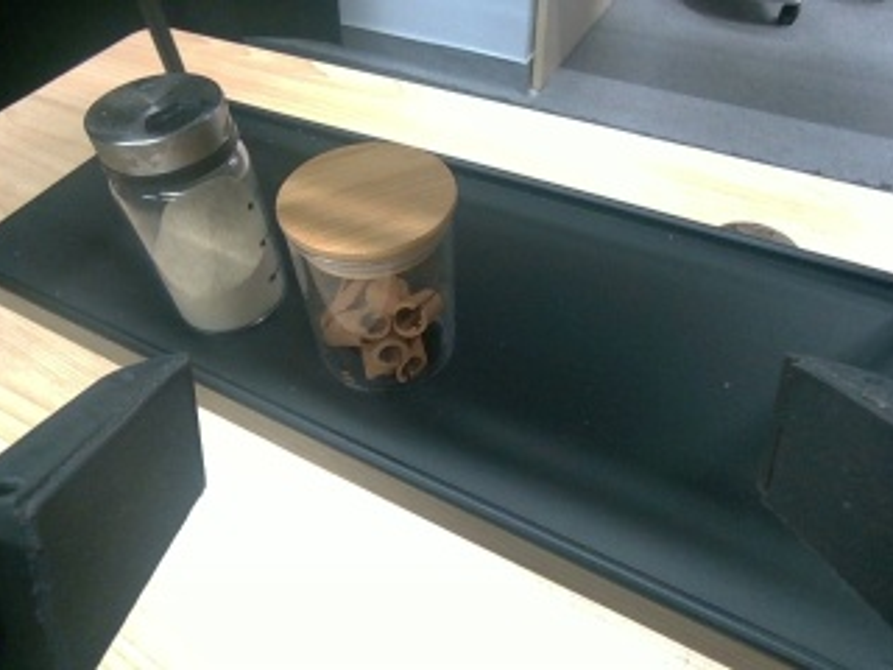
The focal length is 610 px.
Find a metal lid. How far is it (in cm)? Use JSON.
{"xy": [163, 129], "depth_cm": 22.0}
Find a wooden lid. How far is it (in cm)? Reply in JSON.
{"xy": [369, 199], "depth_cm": 21.8}
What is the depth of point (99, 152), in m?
0.22
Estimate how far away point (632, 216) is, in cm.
33.4
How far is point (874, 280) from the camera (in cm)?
29.2
